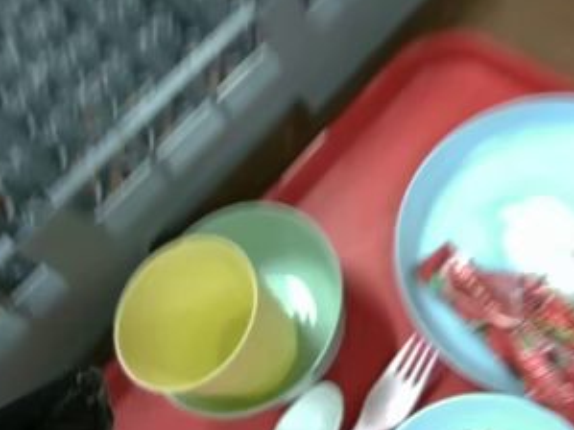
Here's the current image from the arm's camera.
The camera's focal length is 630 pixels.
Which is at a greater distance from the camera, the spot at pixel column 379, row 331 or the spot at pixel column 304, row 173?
the spot at pixel column 304, row 173
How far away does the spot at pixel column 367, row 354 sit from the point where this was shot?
about 0.363 m
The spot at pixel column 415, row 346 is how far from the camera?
about 0.348 m
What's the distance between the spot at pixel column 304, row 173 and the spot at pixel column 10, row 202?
about 0.230 m
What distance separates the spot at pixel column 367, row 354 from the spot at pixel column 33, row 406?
about 0.294 m
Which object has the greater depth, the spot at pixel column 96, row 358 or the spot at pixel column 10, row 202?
the spot at pixel column 10, row 202
